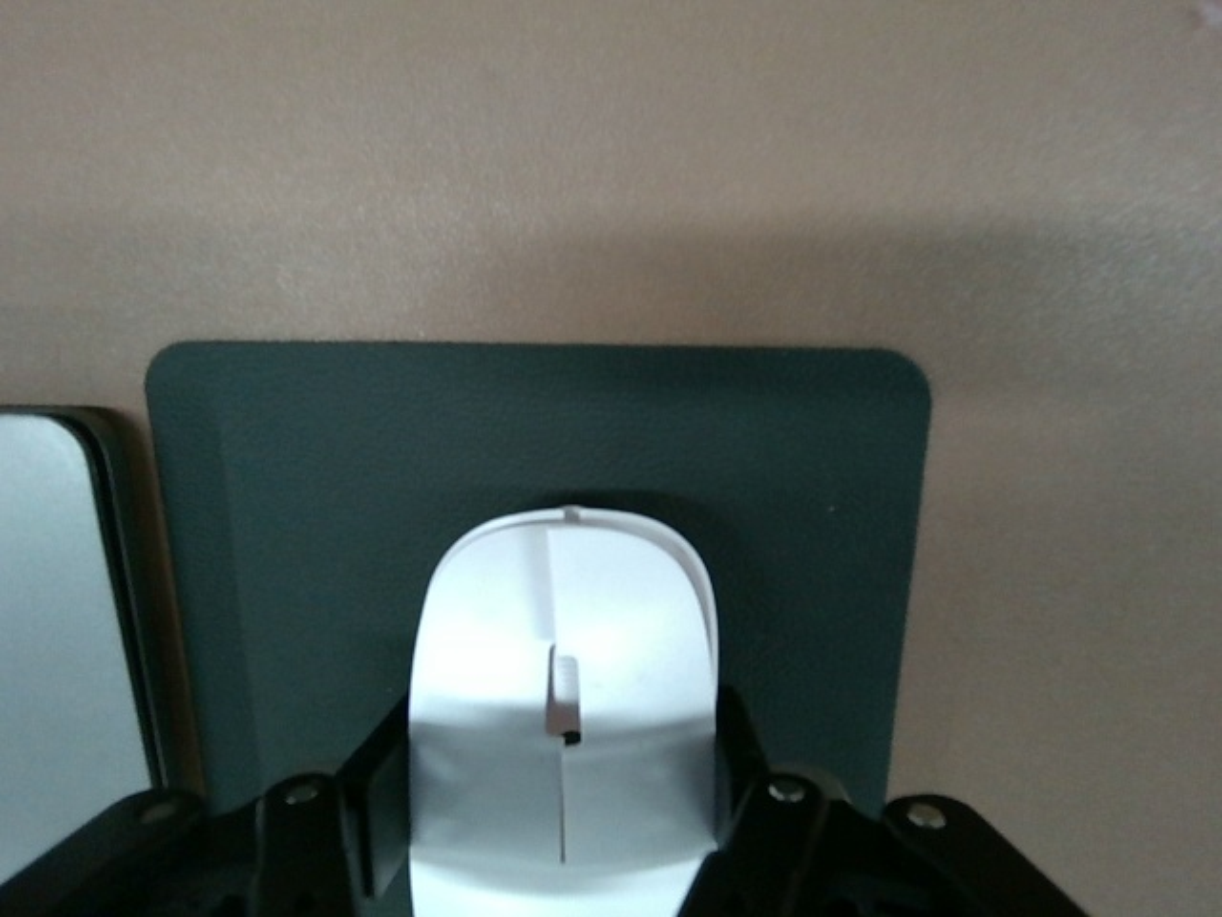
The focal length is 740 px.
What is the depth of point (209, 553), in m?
0.160
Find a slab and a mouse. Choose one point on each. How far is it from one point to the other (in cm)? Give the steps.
Slab: pixel (56, 612), depth: about 15.4 cm
Mouse: pixel (562, 705), depth: about 13.7 cm
Gap in the image plane: about 10.9 cm
Depth gap = 15.4 - 13.7 = 1.7 cm
Straight-line distance = sqrt(gap in the image plane^2 + depth gap^2) = sqrt(10.9^2 + 1.7^2) = 11.0 cm
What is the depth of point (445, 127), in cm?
13.8
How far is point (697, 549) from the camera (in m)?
0.154
